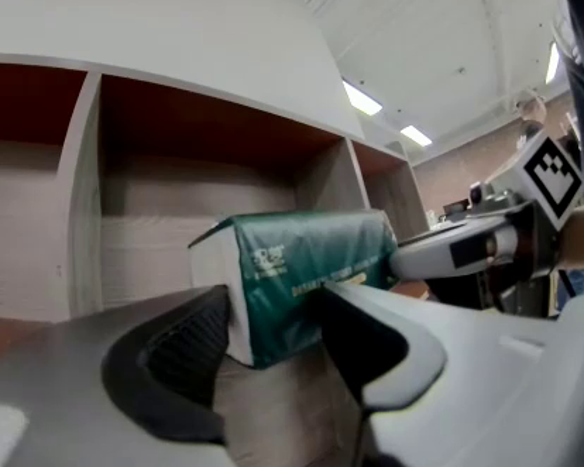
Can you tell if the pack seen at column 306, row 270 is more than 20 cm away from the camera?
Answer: No.
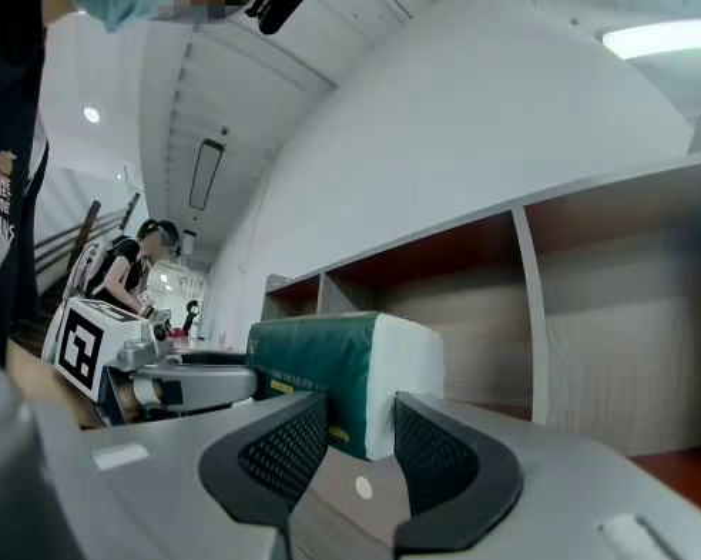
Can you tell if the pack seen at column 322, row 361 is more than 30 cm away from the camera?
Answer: No.
